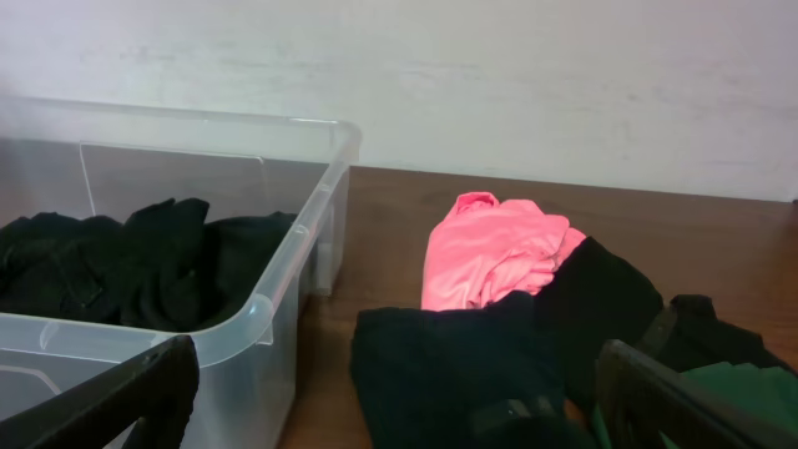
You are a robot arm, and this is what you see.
<question>What lateral correction lines the TCP up with the black garment at column 455, row 369? I need it in cm.</question>
<answer>Just about 3.6 centimeters right.</answer>
<question>the container at column 97, row 160 less than 22 centimeters from the end effector fingertips</question>
<answer>Nope</answer>
<question>The pink cloth at column 500, row 247, left or right of the fingertips, and how much? I need it in cm.</question>
<answer>That's 8.9 centimeters right.</answer>
<question>From where this photo was taken, how far away is the pink cloth at column 500, row 247? I need it in cm.</question>
<answer>Its depth is about 34.9 centimeters.</answer>
<question>How far does the TCP still need to travel forward to reach the level of the black garment at column 455, row 369? I need it in cm.</question>
<answer>11.7 centimeters from the fingertips.</answer>
